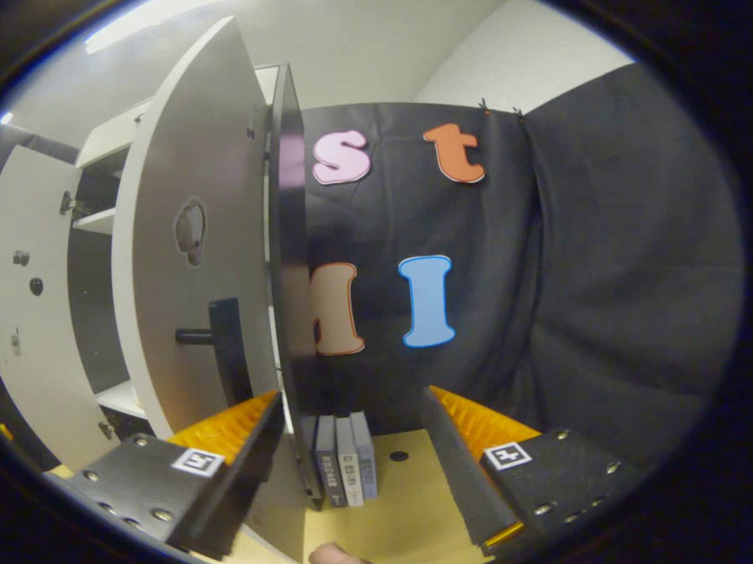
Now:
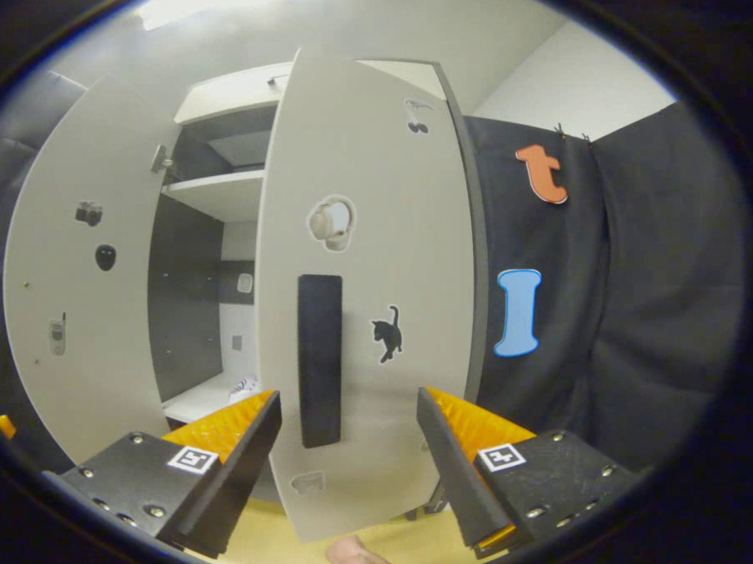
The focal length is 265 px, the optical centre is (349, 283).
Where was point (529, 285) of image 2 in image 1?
[436, 272]
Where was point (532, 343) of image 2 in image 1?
[447, 332]
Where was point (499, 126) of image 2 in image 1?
[411, 109]
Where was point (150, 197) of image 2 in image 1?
[62, 235]
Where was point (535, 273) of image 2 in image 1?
[444, 259]
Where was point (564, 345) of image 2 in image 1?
[489, 333]
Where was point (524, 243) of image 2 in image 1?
[432, 228]
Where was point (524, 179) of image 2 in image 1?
[433, 160]
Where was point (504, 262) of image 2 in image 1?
[408, 249]
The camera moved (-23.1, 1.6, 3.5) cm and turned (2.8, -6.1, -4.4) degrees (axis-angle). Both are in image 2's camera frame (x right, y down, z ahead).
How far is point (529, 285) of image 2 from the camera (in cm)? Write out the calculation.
Match in image 1: (436, 272)
Lens distortion: too large to triangulate
Depth ≈ 72.1 cm
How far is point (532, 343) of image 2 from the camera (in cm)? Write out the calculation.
Match in image 1: (447, 332)
Lens distortion: too large to triangulate
Depth ≈ 71.0 cm
